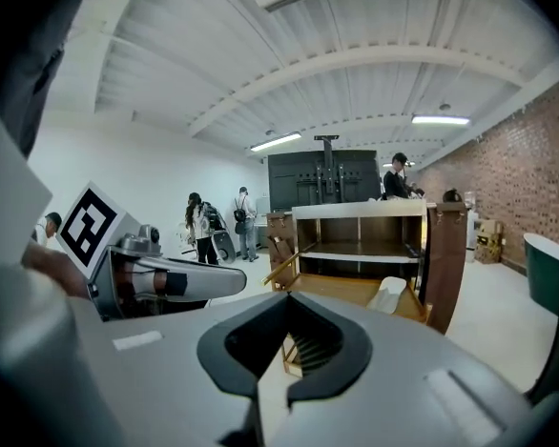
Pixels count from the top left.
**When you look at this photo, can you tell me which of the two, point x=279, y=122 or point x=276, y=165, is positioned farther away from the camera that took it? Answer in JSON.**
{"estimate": "point x=279, y=122"}

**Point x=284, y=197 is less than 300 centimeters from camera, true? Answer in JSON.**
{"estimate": true}

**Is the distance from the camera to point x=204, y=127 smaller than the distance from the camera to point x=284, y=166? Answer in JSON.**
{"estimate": false}

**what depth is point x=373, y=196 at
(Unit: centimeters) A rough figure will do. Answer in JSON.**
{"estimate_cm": 128}

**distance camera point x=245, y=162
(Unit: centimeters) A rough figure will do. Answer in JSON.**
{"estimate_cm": 373}

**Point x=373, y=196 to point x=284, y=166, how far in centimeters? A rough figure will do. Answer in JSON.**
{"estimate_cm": 97}

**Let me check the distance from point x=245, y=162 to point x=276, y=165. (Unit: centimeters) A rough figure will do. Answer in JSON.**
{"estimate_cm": 268}

